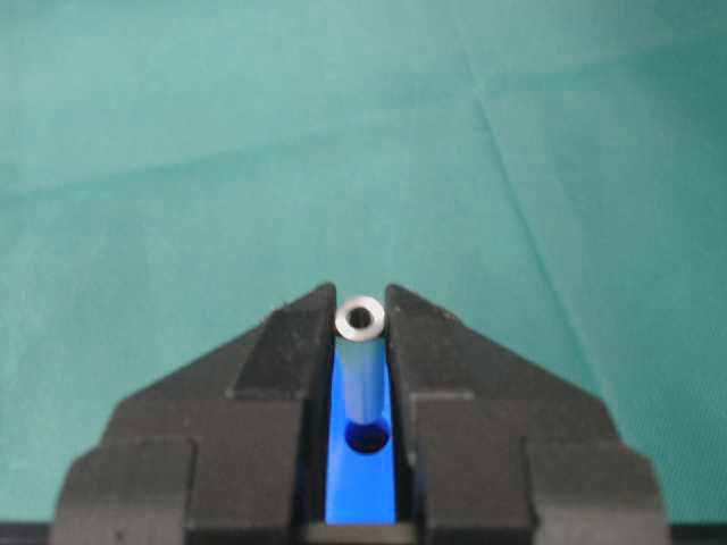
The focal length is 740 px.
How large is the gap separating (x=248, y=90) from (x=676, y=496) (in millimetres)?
252

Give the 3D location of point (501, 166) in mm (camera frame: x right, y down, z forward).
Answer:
(62, -51, 319)

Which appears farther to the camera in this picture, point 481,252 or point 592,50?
point 592,50

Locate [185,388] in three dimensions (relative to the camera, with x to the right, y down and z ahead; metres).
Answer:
(-0.023, 0.014, 0.098)

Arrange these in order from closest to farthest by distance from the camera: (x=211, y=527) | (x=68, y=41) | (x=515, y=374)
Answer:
(x=211, y=527) → (x=515, y=374) → (x=68, y=41)

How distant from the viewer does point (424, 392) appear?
0.333 ft

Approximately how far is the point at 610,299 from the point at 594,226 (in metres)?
0.034

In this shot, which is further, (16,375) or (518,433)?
(16,375)

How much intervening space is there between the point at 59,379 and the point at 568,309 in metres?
0.197

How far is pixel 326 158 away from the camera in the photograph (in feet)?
1.080

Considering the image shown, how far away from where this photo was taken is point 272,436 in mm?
87

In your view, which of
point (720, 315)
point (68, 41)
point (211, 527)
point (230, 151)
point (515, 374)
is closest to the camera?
point (211, 527)

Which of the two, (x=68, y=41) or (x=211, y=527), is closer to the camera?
(x=211, y=527)

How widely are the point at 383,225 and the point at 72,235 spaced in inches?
5.29

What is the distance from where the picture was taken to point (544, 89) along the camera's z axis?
33.9cm

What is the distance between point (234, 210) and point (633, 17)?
0.214m

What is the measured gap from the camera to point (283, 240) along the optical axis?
0.309 m

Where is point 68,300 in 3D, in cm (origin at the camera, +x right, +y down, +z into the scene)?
(-11.9, 0.7, 30.2)

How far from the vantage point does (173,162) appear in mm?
335

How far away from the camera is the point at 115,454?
81mm

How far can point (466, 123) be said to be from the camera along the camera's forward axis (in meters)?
0.333

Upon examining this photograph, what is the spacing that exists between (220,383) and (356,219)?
216 mm

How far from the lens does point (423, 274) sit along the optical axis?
0.968ft
